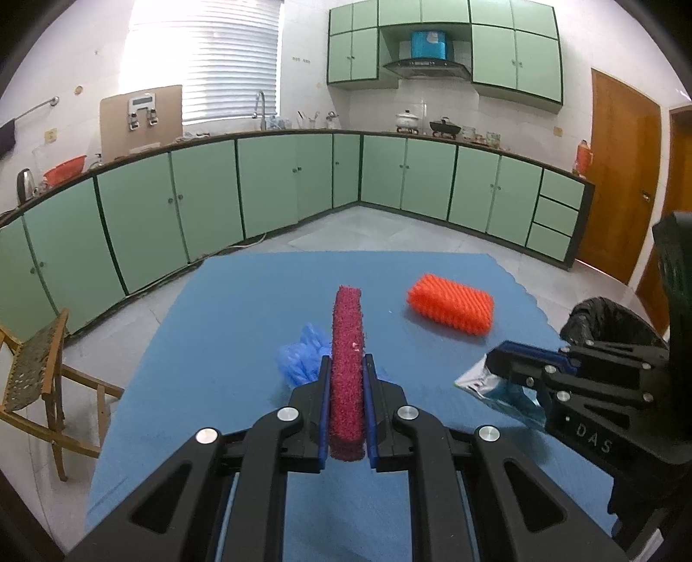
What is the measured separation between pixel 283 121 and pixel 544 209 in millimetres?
2299

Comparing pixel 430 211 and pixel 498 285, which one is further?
pixel 430 211

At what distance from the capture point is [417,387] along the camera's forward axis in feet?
0.777

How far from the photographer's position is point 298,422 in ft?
0.236

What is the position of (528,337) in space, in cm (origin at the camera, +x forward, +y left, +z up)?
(29.2, -24.3, -5.8)

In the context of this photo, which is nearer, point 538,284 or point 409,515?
point 409,515

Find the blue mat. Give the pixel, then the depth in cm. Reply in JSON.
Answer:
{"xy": [242, 311], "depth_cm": 32.6}

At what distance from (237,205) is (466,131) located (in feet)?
6.067

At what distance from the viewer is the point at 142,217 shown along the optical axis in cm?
102.1

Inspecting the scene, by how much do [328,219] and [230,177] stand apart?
0.958m

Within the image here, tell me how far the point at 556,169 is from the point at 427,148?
107.1cm

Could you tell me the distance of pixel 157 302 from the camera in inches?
44.84

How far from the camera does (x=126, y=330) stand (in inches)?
37.20

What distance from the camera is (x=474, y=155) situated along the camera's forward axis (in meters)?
1.684

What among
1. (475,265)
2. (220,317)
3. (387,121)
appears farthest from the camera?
(387,121)

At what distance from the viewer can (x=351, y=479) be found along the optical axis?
163 millimetres

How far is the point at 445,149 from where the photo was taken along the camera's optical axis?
1798mm

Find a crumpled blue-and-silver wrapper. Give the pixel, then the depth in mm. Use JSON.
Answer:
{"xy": [493, 385], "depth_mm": 152}

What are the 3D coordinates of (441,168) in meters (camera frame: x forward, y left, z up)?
(1.906, -0.777, 1.032)
